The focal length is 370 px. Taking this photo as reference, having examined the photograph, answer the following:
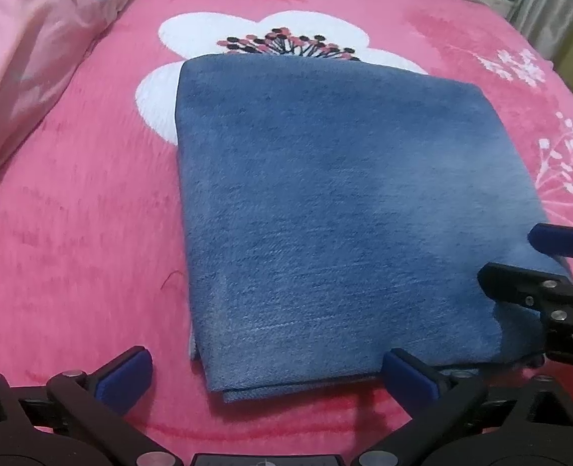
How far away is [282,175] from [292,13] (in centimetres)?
26.4

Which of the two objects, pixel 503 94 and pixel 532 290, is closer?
pixel 532 290

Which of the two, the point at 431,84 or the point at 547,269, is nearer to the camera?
the point at 547,269

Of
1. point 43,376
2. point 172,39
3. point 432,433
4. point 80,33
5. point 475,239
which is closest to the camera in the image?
point 432,433

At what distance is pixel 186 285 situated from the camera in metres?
0.171

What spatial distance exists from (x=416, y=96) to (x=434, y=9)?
12.59 inches

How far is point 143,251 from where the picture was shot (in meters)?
0.176

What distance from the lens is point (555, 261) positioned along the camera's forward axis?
195mm

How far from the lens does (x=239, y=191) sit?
0.162 metres

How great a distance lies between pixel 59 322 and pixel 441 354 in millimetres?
173

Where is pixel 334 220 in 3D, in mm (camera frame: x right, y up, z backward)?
(21, 6, -163)

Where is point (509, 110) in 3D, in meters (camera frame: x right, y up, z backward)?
(0.216, 0.122, -0.306)

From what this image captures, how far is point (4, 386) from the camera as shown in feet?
0.235

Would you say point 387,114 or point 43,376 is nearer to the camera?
point 43,376

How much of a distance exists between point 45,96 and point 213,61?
0.128m

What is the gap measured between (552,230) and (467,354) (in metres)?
0.107

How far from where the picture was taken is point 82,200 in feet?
0.609

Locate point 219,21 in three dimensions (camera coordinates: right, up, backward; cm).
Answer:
(-6.0, 20.0, -31.0)

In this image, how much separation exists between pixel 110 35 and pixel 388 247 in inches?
11.67

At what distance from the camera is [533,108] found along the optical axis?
0.320m

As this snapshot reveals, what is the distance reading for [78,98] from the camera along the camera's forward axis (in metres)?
0.230

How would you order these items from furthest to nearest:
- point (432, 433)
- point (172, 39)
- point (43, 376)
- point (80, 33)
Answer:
point (172, 39)
point (80, 33)
point (43, 376)
point (432, 433)

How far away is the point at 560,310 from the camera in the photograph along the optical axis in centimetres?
12.2
